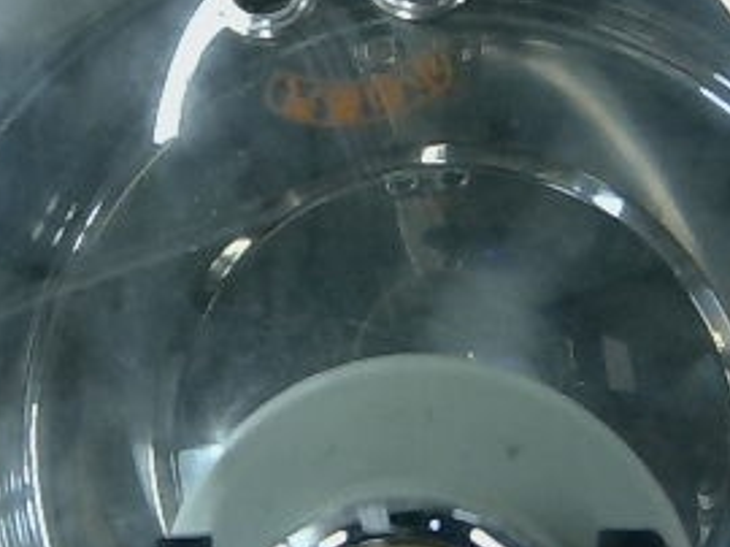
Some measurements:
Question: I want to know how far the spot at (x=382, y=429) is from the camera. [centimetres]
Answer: 15.9cm

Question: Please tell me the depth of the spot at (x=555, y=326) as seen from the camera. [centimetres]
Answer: 22.1cm

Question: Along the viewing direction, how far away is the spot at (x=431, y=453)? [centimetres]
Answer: 15.6cm

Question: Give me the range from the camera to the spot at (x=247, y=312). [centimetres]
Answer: 22.5cm

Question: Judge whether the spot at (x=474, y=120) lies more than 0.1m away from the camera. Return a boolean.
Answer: True

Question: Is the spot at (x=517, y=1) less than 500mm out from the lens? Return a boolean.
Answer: True

